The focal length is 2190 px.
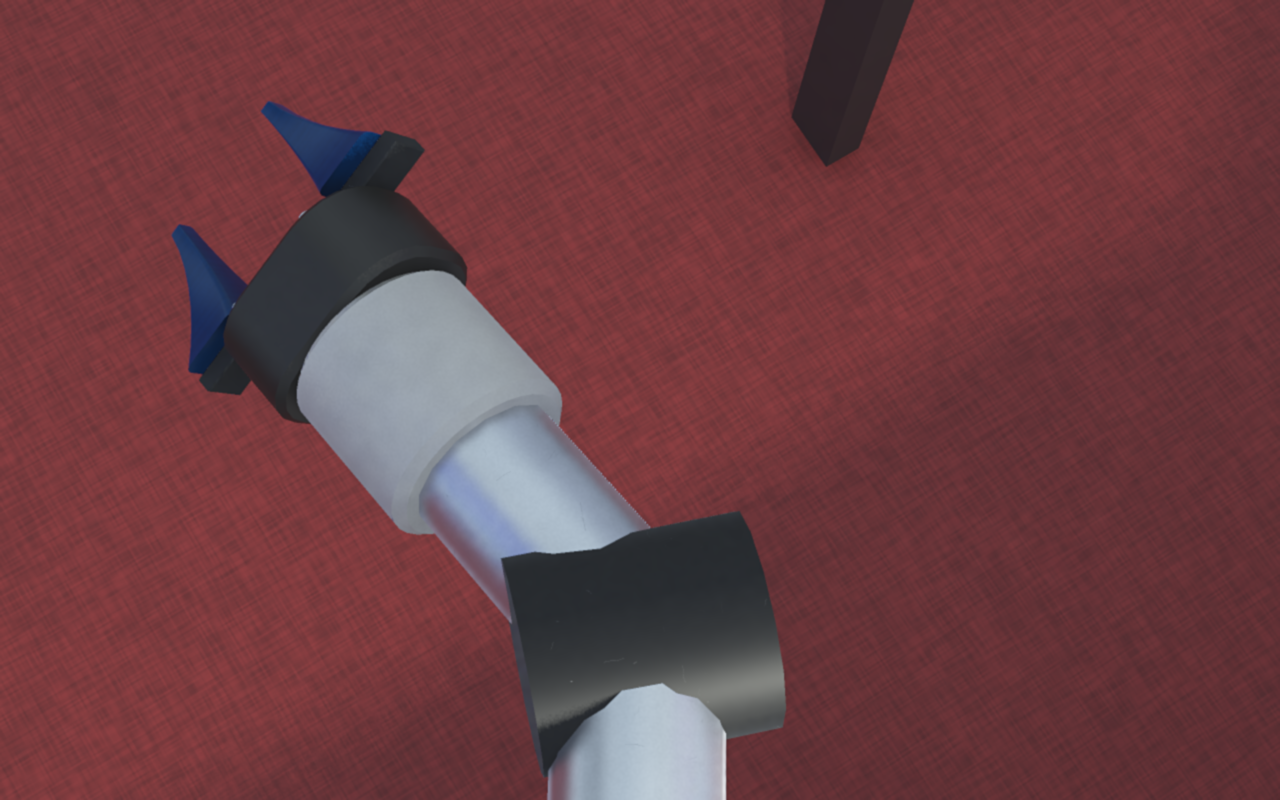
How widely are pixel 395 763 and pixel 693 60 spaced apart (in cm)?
61.0

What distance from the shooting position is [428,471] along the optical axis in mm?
596

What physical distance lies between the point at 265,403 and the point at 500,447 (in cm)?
110.4

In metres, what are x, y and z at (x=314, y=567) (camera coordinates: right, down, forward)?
(-0.243, 0.125, 1.633)

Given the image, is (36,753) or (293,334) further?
(36,753)

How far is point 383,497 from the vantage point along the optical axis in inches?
23.83

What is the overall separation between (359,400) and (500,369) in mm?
40

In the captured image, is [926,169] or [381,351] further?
[926,169]

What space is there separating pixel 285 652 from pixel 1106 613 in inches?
24.26

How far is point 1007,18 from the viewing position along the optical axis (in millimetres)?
1801

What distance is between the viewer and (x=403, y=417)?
0.595m

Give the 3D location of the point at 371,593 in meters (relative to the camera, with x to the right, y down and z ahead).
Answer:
(-0.200, 0.144, 1.629)

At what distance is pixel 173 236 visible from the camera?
674 mm

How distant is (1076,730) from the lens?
1629 millimetres

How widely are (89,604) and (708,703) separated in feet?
3.724

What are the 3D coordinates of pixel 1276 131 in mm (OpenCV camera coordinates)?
(519, -219, 1784)

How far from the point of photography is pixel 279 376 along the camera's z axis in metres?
0.622

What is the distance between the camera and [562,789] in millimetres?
558

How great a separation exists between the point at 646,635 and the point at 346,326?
12.6 cm

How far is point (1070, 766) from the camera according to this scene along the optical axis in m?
1.620

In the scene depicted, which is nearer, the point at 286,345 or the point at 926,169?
the point at 286,345

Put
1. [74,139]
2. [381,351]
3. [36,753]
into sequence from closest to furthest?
[381,351] → [36,753] → [74,139]

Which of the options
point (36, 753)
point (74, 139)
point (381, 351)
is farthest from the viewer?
point (74, 139)
